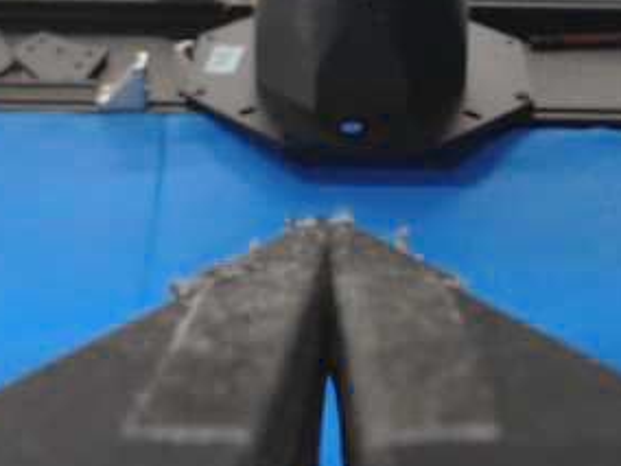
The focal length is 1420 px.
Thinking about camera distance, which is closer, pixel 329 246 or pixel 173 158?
pixel 329 246

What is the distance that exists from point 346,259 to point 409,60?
2.420 feet

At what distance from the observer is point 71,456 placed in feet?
0.29

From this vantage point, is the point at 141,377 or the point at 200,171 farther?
the point at 200,171

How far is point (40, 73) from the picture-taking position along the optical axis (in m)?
1.01

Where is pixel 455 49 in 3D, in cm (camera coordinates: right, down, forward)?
(9.1, -11.6, 89.0)

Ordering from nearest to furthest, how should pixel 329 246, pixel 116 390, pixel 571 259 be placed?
pixel 116 390, pixel 329 246, pixel 571 259

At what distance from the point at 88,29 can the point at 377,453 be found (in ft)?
3.35

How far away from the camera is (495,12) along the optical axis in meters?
1.04

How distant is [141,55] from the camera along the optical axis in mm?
962

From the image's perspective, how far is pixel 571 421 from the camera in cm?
9.1

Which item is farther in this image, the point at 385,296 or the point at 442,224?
the point at 442,224

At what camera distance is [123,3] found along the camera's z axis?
107.2 centimetres

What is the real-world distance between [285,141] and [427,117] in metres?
0.09

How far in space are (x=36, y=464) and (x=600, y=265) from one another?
0.69 meters

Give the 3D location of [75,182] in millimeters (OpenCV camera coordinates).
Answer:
(-137, -29, 830)

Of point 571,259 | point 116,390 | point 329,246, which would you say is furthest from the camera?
point 571,259

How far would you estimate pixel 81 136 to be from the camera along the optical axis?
88.1cm

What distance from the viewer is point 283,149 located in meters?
0.86

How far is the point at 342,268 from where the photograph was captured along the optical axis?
136mm

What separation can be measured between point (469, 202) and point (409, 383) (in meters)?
0.72

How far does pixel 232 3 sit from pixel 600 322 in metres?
0.45

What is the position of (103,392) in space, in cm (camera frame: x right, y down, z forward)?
(-1.4, 1.1, 9.9)
